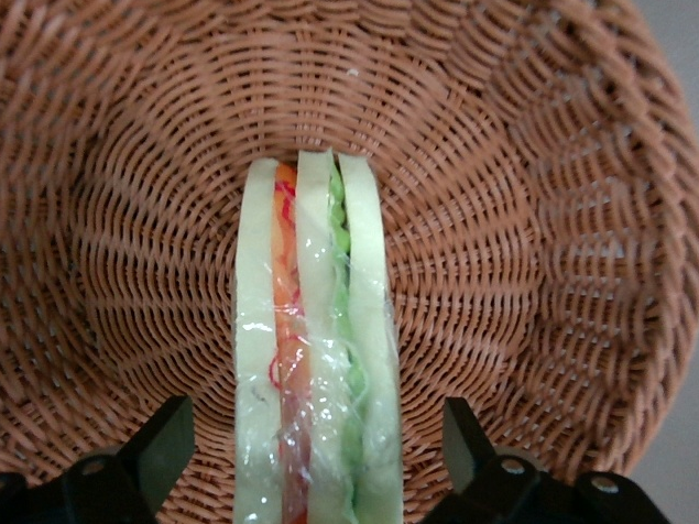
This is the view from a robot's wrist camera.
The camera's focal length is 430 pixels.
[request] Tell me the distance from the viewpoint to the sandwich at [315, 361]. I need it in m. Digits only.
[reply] 0.131
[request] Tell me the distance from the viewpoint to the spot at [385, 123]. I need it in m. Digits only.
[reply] 0.174
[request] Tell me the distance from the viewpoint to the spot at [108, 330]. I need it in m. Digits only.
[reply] 0.207
